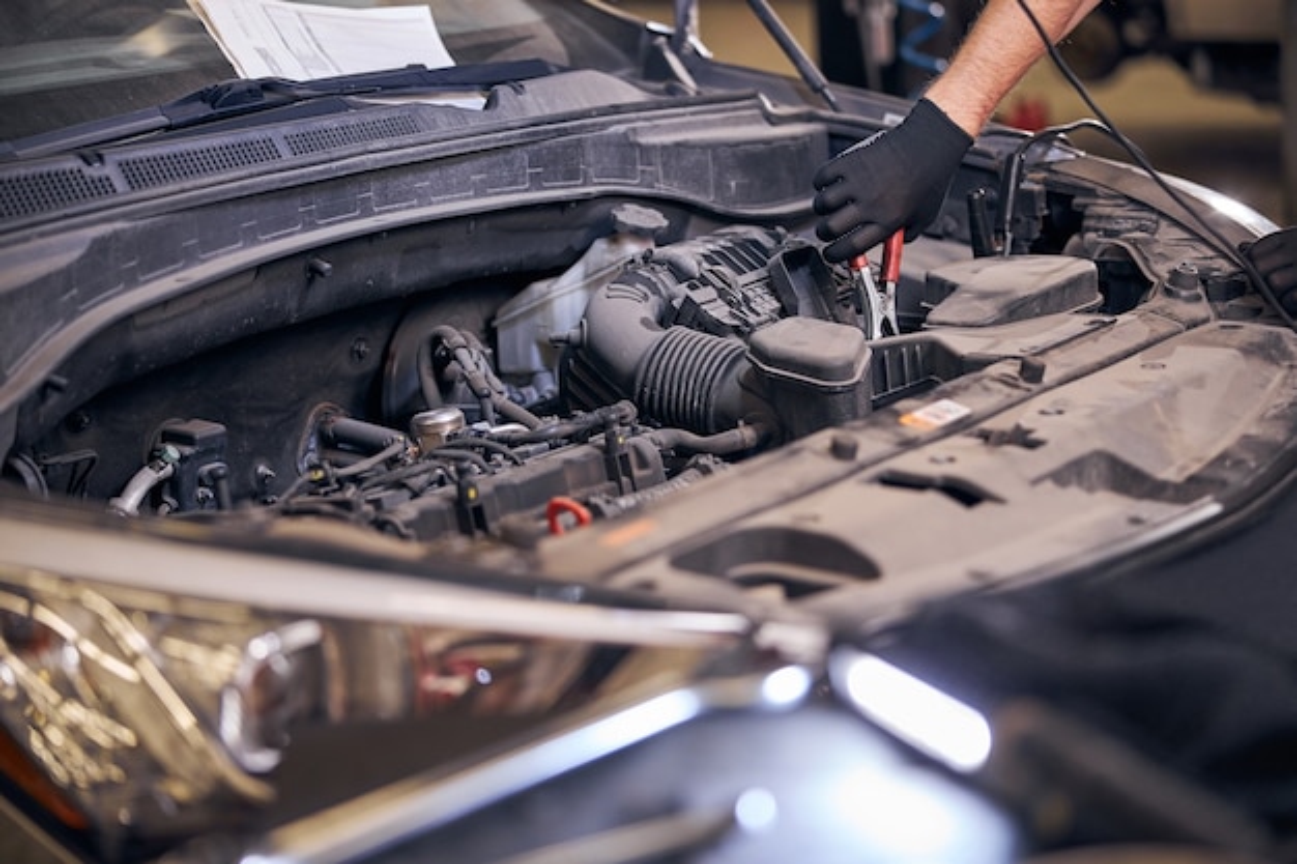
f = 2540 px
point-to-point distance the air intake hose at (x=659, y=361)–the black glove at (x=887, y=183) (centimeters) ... 31
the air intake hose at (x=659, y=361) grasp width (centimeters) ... 11
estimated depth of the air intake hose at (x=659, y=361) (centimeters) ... 238
